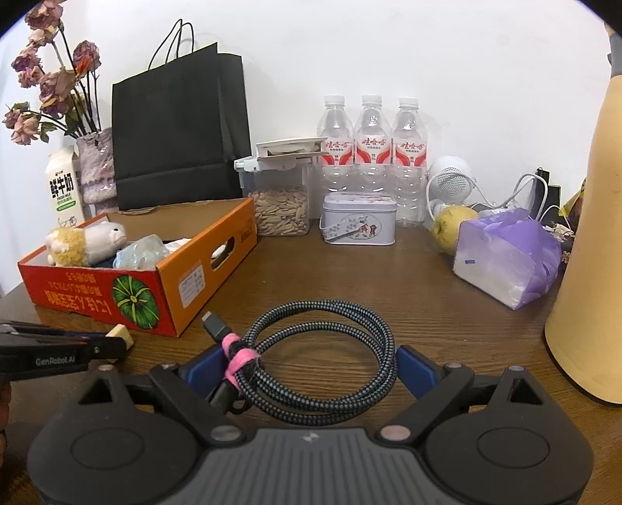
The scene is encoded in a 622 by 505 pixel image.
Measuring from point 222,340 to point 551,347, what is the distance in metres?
0.26

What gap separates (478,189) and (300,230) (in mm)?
295

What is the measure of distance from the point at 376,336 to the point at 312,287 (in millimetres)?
163

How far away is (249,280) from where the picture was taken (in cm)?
32.9

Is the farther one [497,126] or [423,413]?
[497,126]

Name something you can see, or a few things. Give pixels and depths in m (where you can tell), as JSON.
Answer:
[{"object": "coiled braided cable", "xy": [323, 357]}, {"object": "seed jar", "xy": [280, 210], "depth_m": 0.429}, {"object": "purple bag", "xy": [509, 256], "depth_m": 0.244}, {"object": "milk carton", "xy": [64, 190]}, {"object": "pear", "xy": [451, 227], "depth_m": 0.334}, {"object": "tin", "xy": [360, 225], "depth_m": 0.396}]

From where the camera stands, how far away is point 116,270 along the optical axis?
20.9cm

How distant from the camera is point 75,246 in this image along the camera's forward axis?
27.1 centimetres

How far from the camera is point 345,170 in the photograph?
1.448 feet

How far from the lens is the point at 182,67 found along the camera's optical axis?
1.080 ft

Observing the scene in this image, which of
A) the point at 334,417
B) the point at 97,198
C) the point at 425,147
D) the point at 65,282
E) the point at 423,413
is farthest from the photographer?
the point at 97,198

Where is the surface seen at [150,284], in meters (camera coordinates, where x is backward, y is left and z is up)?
(-0.209, 0.131, -0.003)

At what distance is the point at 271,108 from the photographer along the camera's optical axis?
454 millimetres

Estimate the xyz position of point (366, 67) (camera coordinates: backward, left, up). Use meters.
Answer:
(-0.394, -0.093, 0.366)

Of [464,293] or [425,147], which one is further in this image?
[425,147]

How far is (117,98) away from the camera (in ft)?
1.19

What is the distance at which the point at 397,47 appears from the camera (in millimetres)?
363

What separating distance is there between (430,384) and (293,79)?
0.52 metres
